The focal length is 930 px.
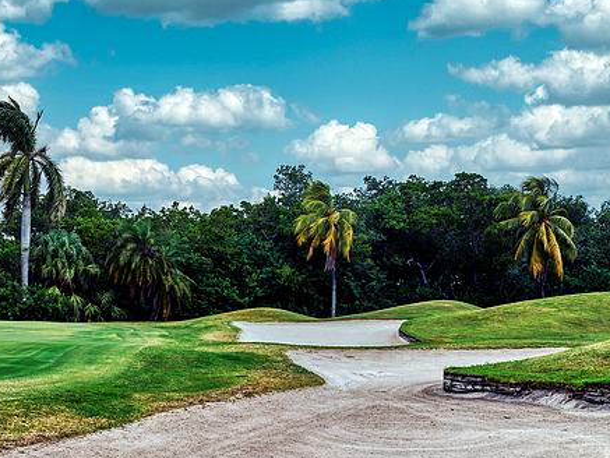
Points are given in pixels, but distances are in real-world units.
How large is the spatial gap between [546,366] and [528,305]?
21.0 m

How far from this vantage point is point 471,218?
249 ft

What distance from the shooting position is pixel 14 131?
57.3m

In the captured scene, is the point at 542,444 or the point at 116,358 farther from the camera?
the point at 116,358

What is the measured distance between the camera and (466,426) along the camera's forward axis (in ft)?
55.9

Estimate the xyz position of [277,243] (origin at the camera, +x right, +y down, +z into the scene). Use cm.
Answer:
(-224, 116, 7362)

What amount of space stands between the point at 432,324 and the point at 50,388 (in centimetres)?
2410

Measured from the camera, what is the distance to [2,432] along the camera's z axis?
14144 millimetres

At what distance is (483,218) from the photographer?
250 feet

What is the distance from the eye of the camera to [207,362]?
2354 cm

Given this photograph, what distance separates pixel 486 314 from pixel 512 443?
2497 centimetres

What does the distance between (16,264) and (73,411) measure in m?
48.2

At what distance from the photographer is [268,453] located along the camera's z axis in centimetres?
1470

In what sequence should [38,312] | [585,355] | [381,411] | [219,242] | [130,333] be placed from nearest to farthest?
[381,411]
[585,355]
[130,333]
[38,312]
[219,242]

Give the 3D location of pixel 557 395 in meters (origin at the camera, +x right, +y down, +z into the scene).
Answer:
(4.95, 3.29, 19.11)

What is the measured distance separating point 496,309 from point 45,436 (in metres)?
29.8

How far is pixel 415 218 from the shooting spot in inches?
2945

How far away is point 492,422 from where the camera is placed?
17.4 meters

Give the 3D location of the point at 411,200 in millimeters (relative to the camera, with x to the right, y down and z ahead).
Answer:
(8709, -2377, 78880)

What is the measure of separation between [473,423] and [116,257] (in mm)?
47043

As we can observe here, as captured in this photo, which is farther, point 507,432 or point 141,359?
point 141,359

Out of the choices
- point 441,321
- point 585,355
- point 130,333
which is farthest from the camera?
point 441,321

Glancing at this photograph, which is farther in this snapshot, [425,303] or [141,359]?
[425,303]
